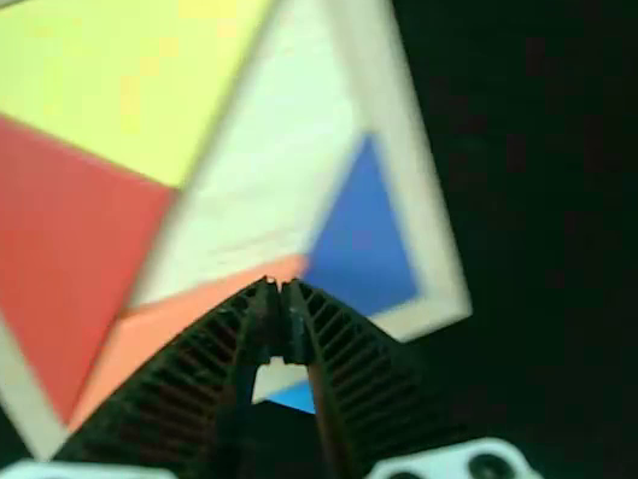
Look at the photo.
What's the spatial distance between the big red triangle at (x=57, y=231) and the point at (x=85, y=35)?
1.9 in

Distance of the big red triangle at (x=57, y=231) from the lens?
5.5 in

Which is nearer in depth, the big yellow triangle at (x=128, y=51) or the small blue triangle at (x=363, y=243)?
the big yellow triangle

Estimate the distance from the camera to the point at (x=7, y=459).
6.1 in

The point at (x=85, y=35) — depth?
5.1 in

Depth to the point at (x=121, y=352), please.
6.0 in

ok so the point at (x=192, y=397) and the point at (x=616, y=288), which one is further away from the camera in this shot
the point at (x=616, y=288)

